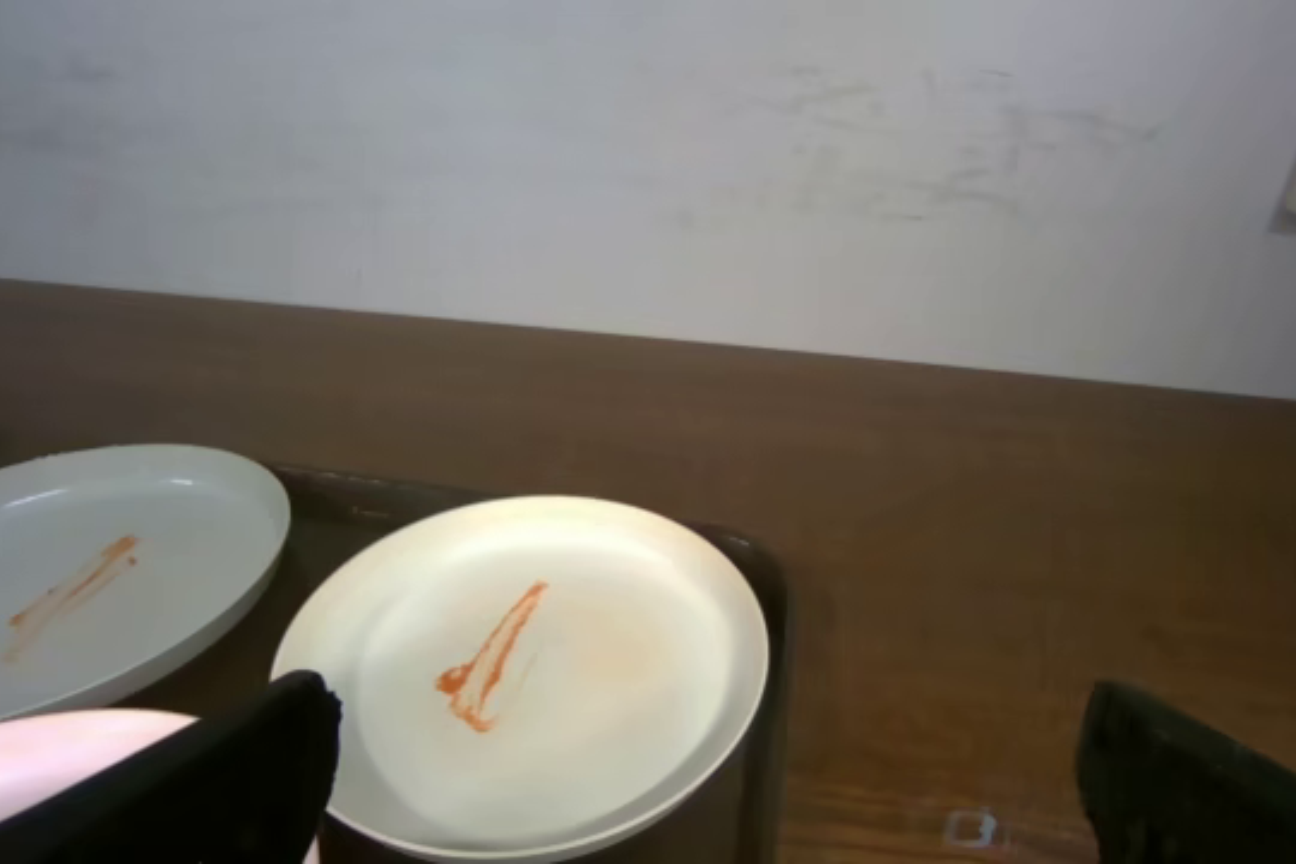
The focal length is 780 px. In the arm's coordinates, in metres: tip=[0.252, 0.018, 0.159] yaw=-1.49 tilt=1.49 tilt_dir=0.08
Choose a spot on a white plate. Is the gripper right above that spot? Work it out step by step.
White plate: pixel (111, 543)
Where the gripper would land: below the image
Gap right in the image ~ -0.279 m
Gap up in the image ~ 0.226 m
Image right, in the arm's axes = (cos(yaw), sin(yaw)) = (cos(-1.49), sin(-1.49)) = (0.081, -0.997)
Image up, in the arm's axes = (-sin(yaw), cos(yaw)) = (0.997, 0.081)
Move = gap right * image right + gap up * image up = -0.279 * (0.081, -0.997) + 0.226 * (0.997, 0.081) = (0.203, 0.296) m
Goal = tip + move = (0.252, 0.018) + (0.203, 0.296) = (0.455, 0.314) m
Distance to move = sqrt(0.203**2 + 0.296**2) = 0.359 m
Lined up (within 0.02 m)? 0.359 >= 0.02, so no
